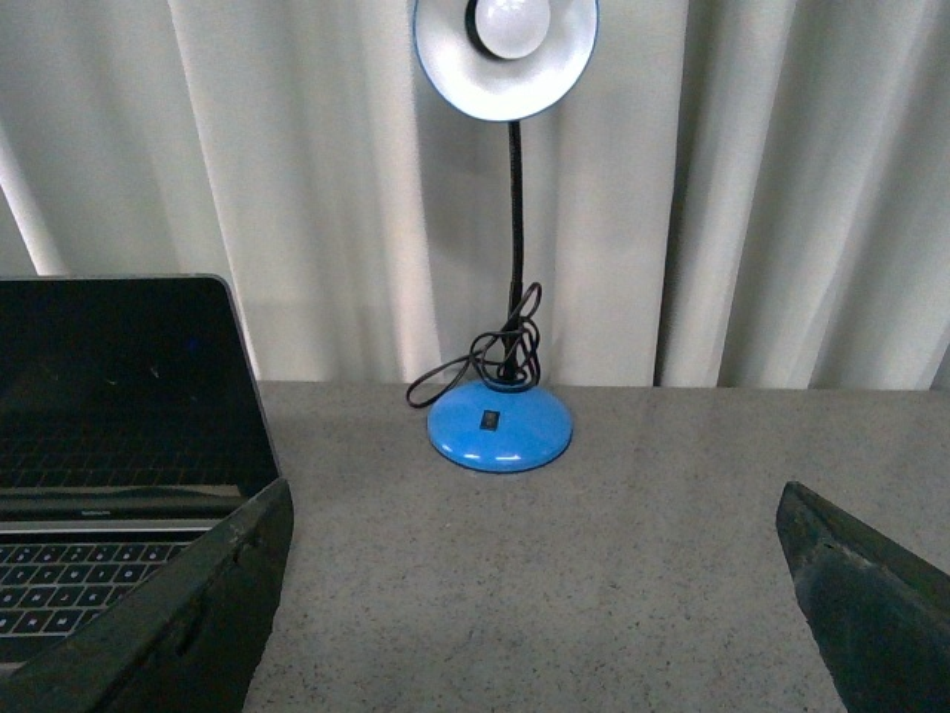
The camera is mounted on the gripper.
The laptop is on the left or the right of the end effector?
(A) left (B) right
(A)
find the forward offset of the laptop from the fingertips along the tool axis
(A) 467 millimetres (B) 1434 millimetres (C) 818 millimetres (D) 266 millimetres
(D)
